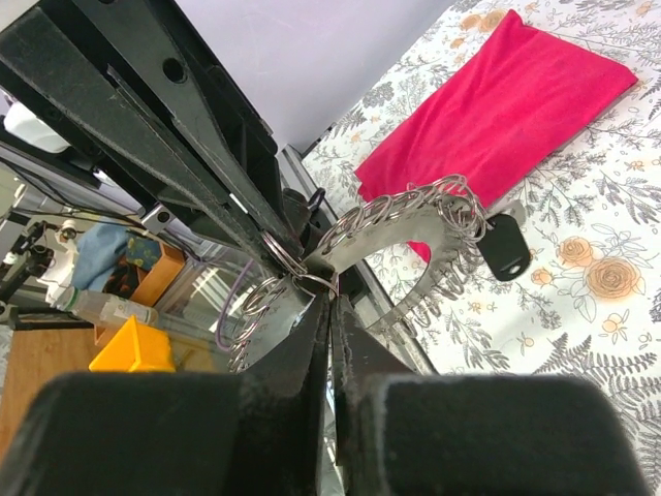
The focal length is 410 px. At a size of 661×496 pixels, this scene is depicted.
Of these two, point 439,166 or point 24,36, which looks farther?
point 439,166

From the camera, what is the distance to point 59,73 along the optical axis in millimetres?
135

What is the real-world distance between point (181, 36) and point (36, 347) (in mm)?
2404

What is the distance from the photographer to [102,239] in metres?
0.961

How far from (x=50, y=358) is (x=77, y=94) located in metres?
2.356

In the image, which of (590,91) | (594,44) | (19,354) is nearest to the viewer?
(590,91)

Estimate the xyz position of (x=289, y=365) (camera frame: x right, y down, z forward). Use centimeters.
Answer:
(-0.9, 2.3, 8.3)

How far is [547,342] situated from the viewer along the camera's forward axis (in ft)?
1.199

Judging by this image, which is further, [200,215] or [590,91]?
[590,91]

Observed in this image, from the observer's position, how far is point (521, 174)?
0.442 m

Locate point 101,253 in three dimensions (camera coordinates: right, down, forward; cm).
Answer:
(-54.9, 0.2, 94.7)

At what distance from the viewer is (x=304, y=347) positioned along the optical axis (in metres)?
0.094

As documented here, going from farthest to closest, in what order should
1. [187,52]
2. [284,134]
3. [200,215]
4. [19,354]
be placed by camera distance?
[19,354]
[284,134]
[200,215]
[187,52]

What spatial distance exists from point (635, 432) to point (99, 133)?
0.393 metres

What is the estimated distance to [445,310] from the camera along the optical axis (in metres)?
0.443

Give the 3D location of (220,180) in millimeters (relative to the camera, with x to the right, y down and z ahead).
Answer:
(-42, -27, 148)

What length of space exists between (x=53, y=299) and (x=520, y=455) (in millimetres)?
1512

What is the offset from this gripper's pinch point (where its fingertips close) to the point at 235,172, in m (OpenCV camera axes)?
(-0.034, -0.047, -0.005)

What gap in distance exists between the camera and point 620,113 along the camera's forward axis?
1.348 feet

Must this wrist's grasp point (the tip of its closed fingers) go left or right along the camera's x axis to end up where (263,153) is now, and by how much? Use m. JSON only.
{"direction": "left", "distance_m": 0.034}

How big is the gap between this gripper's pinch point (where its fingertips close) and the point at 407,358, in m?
0.325

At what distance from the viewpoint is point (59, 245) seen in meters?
1.229

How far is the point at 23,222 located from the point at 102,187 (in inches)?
5.37

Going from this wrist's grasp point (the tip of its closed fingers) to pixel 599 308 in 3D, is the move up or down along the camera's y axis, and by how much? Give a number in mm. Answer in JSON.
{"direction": "down", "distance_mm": 30}

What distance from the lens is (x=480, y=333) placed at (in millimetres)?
409

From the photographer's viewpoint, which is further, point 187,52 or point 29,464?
point 187,52

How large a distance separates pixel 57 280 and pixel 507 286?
1.296 meters
